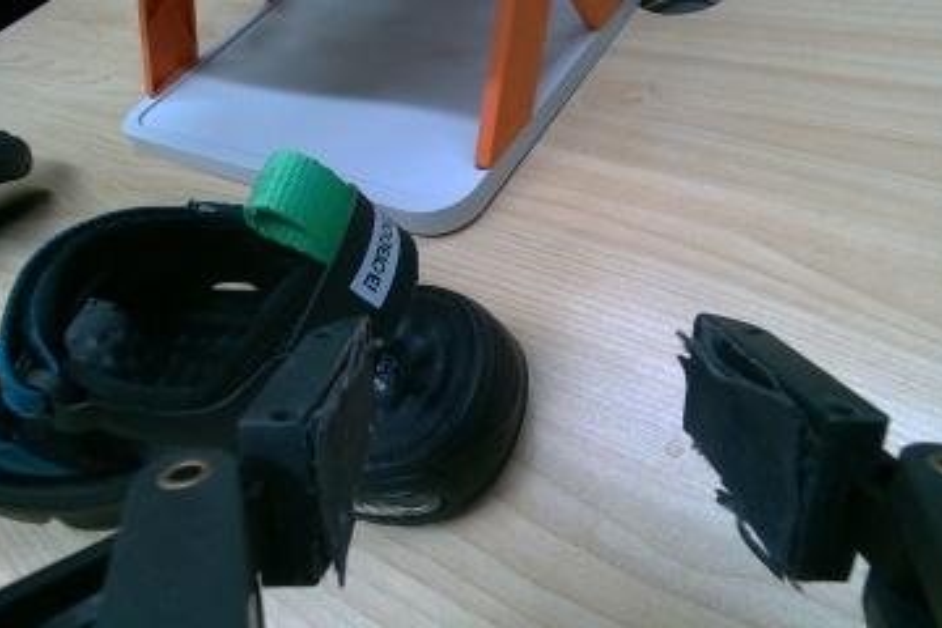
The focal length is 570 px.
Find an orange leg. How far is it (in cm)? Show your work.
Position in the image: (171, 35)
Endpoints: (141, 48), (196, 44)
Apparent size = sqrt((196 - 141)^2 + (48 - 44)^2) = 55 px
Actual size ≈ 3.2 cm
Depth = focal length * actual size / apparent size = 570 * 3.2 / 55 = 33.2 cm
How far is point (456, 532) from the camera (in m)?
0.16
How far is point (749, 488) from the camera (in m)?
0.08
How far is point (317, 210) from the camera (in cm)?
11.6
